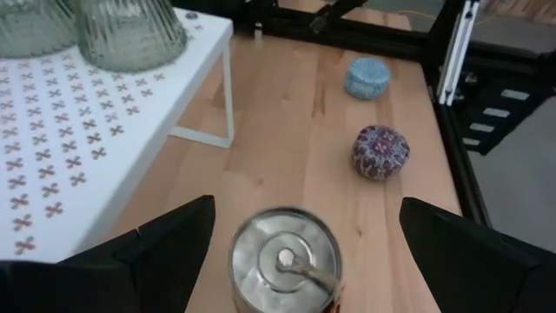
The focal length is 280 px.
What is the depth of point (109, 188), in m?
0.13
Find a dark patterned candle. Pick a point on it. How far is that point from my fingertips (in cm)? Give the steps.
Where the fingertips would meet: at (306, 208), depth ≈ 11.0 cm
Dark patterned candle: at (380, 147), depth ≈ 32.1 cm
Forward = object depth - fingertip depth = 32.1 - 11.0 = 21.1 cm
Right of the fingertips ≈ 10.5 cm
Down from the fingertips ≈ -3.3 cm
Straight-line distance = √(forward² + right² + down²) = √(21.1² + 10.5² + (-3.3)²) = 23.8 cm
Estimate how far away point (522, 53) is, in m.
0.53
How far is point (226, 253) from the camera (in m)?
0.27
